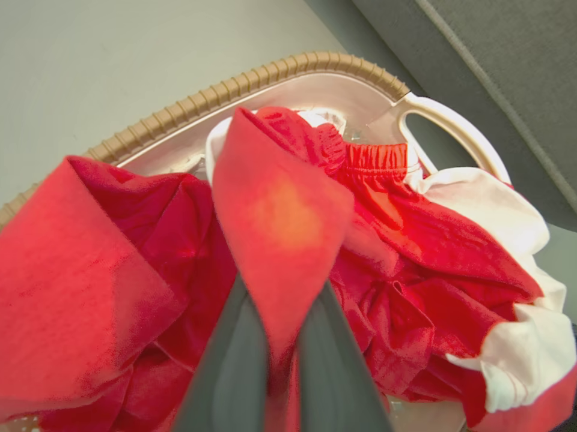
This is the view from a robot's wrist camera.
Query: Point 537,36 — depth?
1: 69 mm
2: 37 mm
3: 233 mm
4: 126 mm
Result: 3
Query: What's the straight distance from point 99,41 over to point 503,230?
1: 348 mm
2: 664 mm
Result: 1
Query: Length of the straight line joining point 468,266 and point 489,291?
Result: 17 mm
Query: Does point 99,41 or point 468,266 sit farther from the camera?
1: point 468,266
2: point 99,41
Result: 2
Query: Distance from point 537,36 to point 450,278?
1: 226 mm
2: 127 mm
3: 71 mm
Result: 1
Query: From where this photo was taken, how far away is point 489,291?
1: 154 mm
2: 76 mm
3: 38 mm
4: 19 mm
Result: 1
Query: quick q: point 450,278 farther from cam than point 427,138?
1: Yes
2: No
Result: 2
